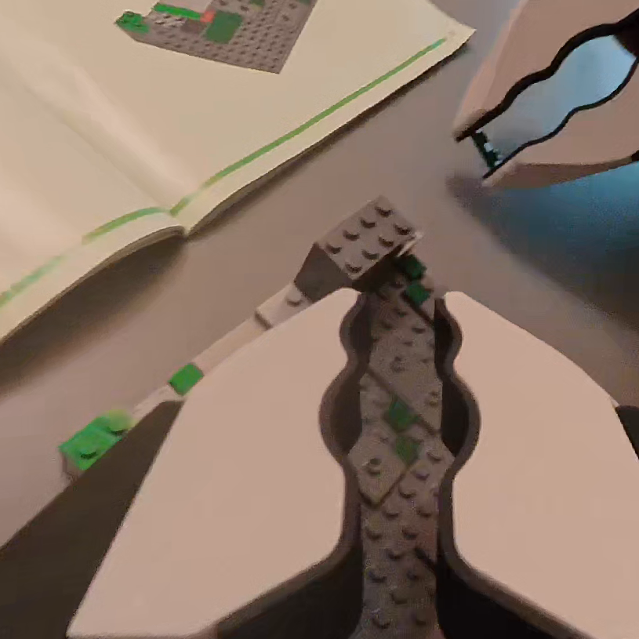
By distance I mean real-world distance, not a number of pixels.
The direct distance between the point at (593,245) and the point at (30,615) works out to 26 centimeters.
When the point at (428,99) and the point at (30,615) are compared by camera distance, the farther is the point at (428,99).
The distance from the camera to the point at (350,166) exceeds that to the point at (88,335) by 6 centimeters.
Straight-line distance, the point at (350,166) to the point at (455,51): 11 centimeters.
